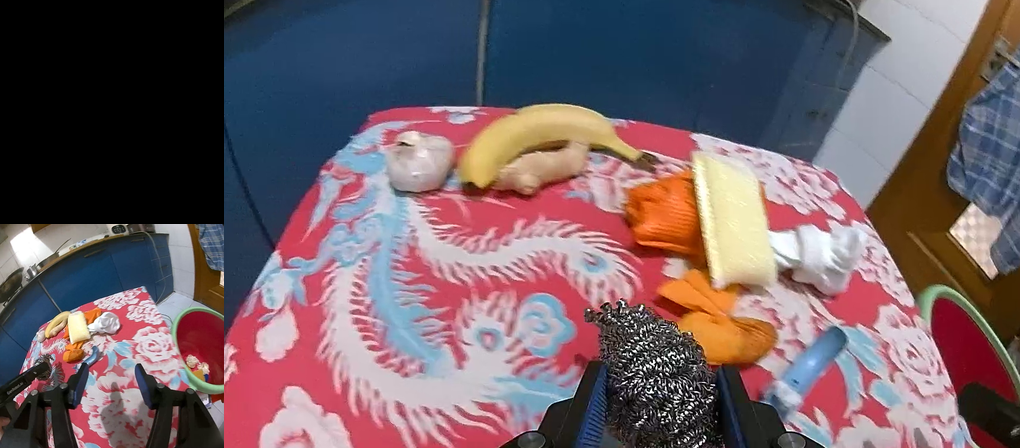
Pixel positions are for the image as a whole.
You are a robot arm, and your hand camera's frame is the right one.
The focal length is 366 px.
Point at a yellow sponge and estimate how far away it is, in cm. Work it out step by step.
Position in the image: (733, 222)
Endpoints: (722, 158), (746, 286)
Apparent size = √((746 − 722)² + (286 − 158)²) = 130 px
Actual size ≈ 8.5 cm
Distance = focal length × actual size / apparent size = 366 × 8.5 / 130 = 23.9 cm
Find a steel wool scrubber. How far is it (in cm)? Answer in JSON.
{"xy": [660, 388], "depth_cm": 10.3}
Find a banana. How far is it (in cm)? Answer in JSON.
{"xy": [538, 133], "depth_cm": 26.8}
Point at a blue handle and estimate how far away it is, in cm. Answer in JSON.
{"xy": [810, 365], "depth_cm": 20.4}
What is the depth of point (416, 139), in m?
0.20
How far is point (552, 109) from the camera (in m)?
0.28
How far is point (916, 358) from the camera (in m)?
0.25
